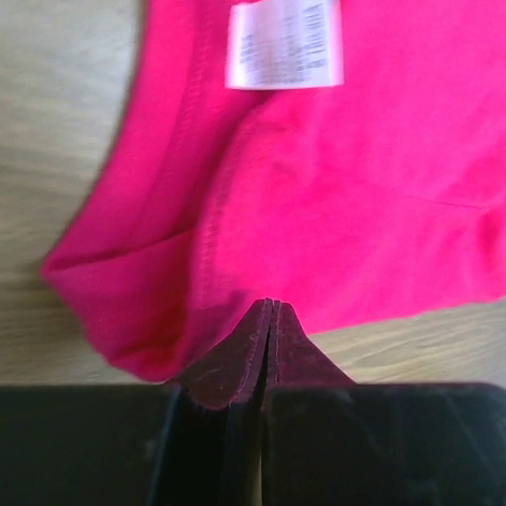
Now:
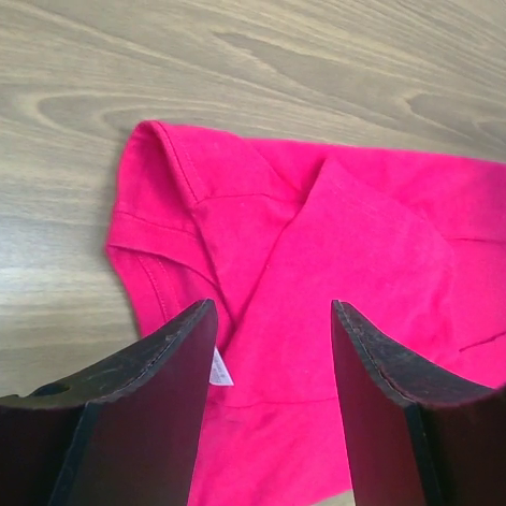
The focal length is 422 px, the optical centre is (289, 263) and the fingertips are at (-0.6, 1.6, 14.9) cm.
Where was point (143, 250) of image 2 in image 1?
out of view
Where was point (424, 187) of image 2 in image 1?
out of view
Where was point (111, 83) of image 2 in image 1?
out of view
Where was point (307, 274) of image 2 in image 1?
out of view
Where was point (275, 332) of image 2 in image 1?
[372, 51]
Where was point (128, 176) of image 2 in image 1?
out of view
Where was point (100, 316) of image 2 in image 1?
out of view
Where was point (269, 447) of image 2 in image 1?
[309, 238]
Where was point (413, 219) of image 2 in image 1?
out of view
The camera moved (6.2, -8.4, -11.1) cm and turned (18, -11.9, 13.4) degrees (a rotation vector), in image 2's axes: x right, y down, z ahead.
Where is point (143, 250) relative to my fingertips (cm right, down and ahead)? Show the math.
Same point in image 1: out of view, so can't triangulate
Estimated depth ≈ 24.2 cm
Right of the camera = (x - centre x) × depth / focal length = (143 - 289) × 24.2 / 422 = -8.4 cm
Down from the camera = (y - centre y) × depth / focal length = (250 - 263) × 24.2 / 422 = -0.7 cm
Offset = (right, down, depth) - fingertips = (-8.4, -0.7, 24.2) - (-0.6, 1.6, 14.9) = (-7.8, -2.3, 9.3) cm
If I closed now, would that point be between the fingertips? no
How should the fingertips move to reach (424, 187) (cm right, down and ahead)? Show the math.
Same point in image 1: out of view, so can't triangulate
Estimated depth ≈ 37.2 cm
Right of the camera = (x - centre x) × depth / focal length = (424 - 289) × 37.2 / 422 = 11.9 cm
Down from the camera = (y - centre y) × depth / focal length = (187 - 263) × 37.2 / 422 = -6.7 cm
Offset = (right, down, depth) - fingertips = (11.9, -6.7, 37.2) - (-0.6, 1.6, 14.9) = (12.5, -8.3, 22.3) cm
If I closed now, would that point be between the fingertips? no
